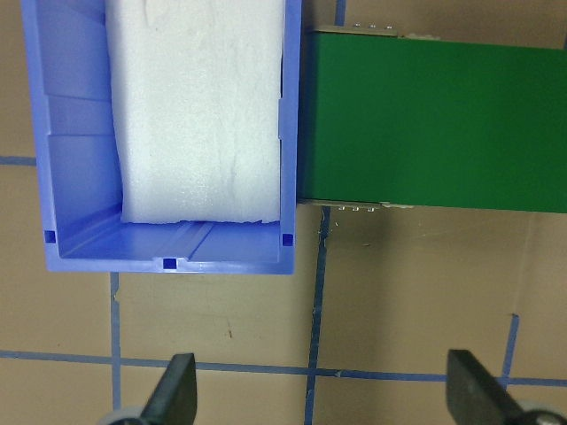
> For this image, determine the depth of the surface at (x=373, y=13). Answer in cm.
42.6 cm.
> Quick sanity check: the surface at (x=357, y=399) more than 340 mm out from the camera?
Yes.
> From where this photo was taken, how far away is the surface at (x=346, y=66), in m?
0.368 m.
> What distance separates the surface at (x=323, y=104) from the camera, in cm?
37.4 cm.
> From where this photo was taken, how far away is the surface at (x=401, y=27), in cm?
42.9 cm.
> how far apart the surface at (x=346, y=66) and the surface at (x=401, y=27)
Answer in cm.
11.0 cm.
